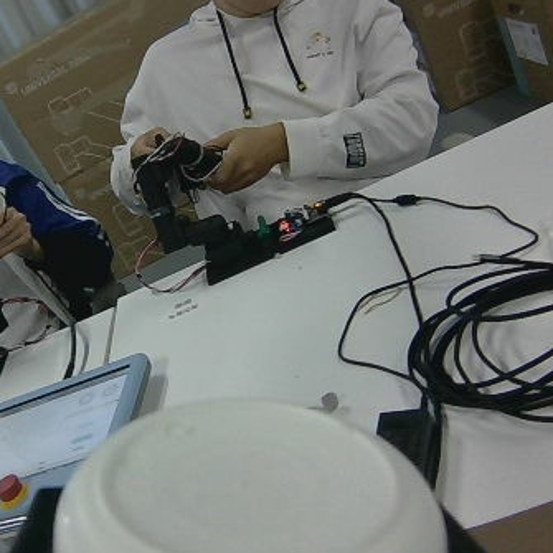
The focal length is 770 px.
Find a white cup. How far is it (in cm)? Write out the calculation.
Location: (225, 519)
Endpoints: (56, 520), (441, 520)
Span in pixels = 441 - 56 = 385 px
Real span: about 5.8 cm
Distance = focal length * real span / span in pixels = 770 * 5.8 / 385 = 11.6 cm
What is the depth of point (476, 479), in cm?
61.9
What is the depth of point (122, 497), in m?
0.116
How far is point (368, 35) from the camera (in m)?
1.371
